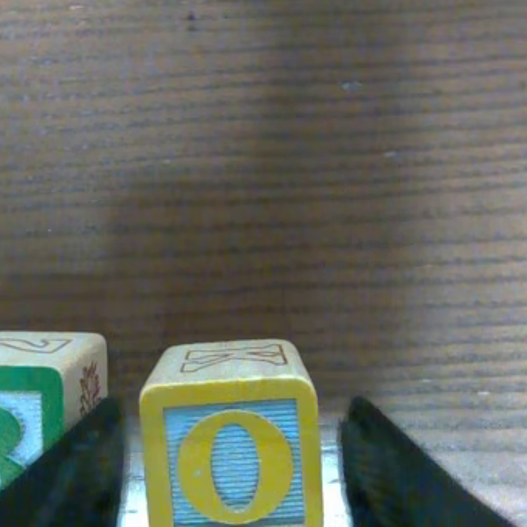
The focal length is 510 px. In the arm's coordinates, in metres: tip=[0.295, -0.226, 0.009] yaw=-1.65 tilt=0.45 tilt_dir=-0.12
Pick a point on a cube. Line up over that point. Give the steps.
Cube: at (227, 400)
Going straight down, the gripper lands at: (223, 426)
Gap right in the picture ≈ 0.000 m
Gap up in the picture ≈ 0.008 m
Picture right, in the arm's axes = (cos(yaw), sin(yaw)) = (cos(-1.65), sin(-1.65)) = (-0.079, -0.997)
Picture up, in the arm's axes = (-sin(yaw), cos(yaw)) = (0.997, -0.079)
Move = gap right × picture right + gap up × picture up = 0.000 × (-0.079, -0.997) + 0.008 × (0.997, -0.079) = (0.008, -0.001) m
Goal = tip + move = (0.295, -0.226) + (0.008, -0.001) = (0.303, -0.227) m
Length of the move = √(0.008² + (-0.001)²) = 0.008 m
Lined up before the move (within 0.02 m)? 0.008 < 0.02, so yes
